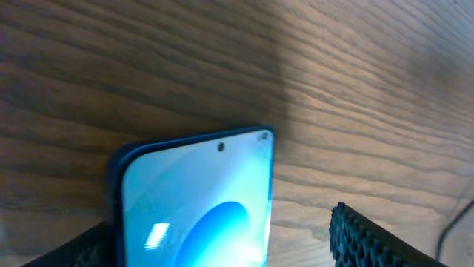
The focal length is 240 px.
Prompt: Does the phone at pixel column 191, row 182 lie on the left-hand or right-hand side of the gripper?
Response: left

